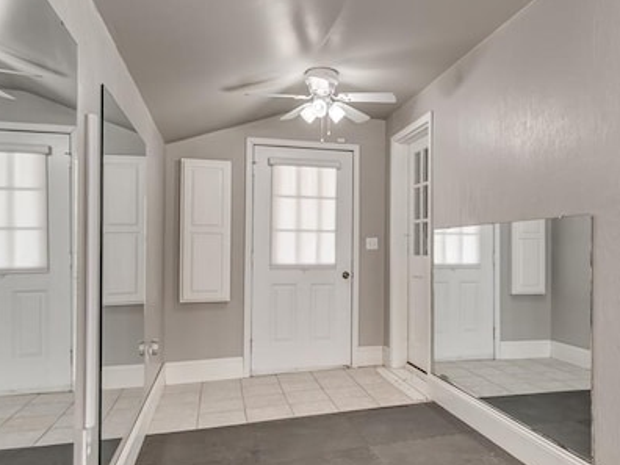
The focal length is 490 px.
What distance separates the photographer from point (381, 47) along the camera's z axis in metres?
3.00

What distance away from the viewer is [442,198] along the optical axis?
11.8 feet

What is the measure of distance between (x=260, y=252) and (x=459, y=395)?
2291 mm

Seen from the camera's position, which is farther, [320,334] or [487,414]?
[320,334]

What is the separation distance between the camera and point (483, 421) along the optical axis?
9.37ft

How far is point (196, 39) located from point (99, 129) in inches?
33.7

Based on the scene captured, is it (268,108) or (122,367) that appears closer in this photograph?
(122,367)

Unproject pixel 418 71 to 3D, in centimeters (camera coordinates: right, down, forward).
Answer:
(79, -115, 353)

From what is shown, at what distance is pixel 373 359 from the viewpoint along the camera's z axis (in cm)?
482

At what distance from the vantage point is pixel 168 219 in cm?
458

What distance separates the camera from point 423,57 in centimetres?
323

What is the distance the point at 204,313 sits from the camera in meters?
4.59

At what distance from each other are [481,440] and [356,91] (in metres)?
2.73

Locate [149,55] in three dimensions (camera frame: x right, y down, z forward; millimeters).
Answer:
(-790, -888, 2692)

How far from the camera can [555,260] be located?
7.69ft

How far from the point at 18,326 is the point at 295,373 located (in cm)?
362

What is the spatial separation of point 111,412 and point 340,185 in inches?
123

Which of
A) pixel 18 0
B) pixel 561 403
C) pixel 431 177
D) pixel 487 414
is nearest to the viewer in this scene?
pixel 18 0

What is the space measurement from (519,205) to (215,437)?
2.28 meters

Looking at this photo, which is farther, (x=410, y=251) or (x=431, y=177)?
(x=410, y=251)

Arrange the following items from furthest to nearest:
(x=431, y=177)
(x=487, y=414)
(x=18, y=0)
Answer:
1. (x=431, y=177)
2. (x=487, y=414)
3. (x=18, y=0)

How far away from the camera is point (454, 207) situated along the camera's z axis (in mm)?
3385

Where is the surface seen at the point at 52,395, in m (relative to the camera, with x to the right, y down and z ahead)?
(-0.70, 0.45, 1.46)
